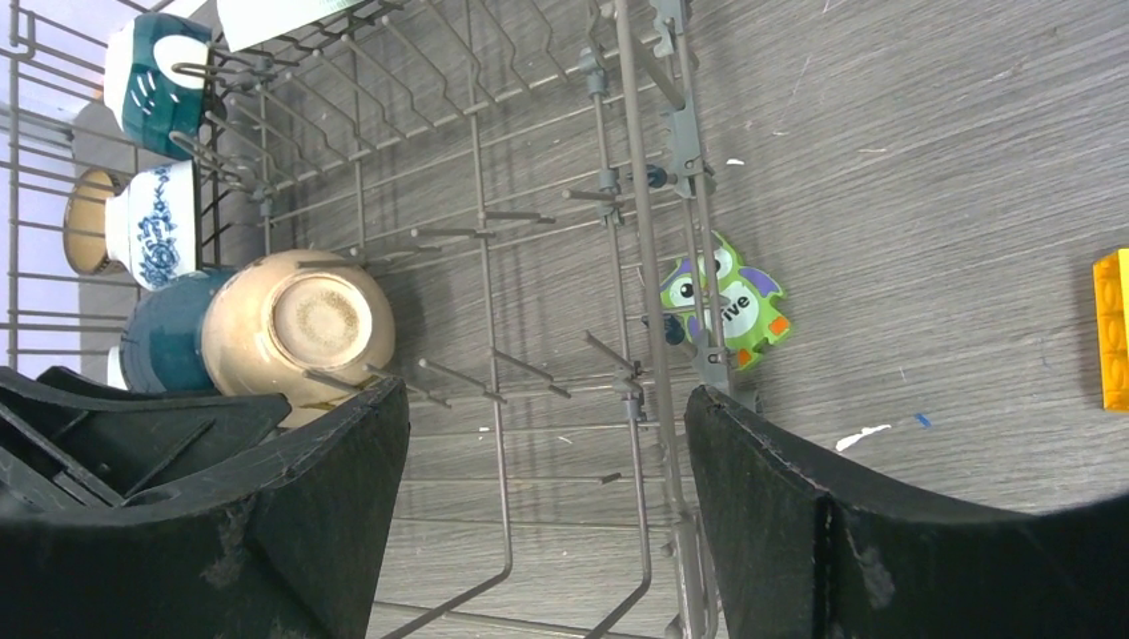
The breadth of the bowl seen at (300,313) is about 112 millimeters.
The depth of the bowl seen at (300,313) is 331 millimeters.
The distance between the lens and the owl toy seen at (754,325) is 297 millimeters.
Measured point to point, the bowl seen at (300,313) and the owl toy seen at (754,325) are 252 millimeters apart.
